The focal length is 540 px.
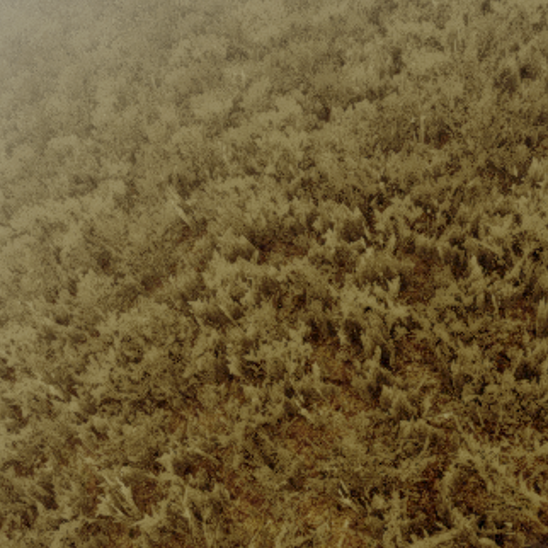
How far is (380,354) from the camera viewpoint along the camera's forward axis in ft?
15.3

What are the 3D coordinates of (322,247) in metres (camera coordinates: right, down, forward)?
(0.44, -0.22, 5.48)

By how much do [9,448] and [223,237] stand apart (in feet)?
9.62

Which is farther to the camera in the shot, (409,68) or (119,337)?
(409,68)

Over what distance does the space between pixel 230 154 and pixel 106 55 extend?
561cm

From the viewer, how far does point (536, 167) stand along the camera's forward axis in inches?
207

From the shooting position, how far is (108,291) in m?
5.74

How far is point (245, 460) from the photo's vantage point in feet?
12.8

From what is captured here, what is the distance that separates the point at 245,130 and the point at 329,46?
6.22 feet

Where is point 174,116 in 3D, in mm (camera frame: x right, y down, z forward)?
(-1426, -2147, 7786)

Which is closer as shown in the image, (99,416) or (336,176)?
(99,416)

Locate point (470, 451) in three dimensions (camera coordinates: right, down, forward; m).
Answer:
(1.26, 1.18, 3.61)

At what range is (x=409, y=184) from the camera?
578cm

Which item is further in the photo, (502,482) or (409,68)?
(409,68)

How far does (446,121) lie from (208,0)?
6231 mm

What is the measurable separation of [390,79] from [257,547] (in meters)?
5.70

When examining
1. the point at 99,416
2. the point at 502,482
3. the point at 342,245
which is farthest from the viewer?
the point at 342,245

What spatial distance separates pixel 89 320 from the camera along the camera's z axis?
5.70m

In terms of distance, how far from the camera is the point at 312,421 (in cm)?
427

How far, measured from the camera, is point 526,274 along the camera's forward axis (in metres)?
4.61

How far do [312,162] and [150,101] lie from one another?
3210 millimetres

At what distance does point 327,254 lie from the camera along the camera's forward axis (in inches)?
209

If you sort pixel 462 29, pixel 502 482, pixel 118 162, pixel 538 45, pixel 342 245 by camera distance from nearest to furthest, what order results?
pixel 502 482 → pixel 342 245 → pixel 538 45 → pixel 462 29 → pixel 118 162
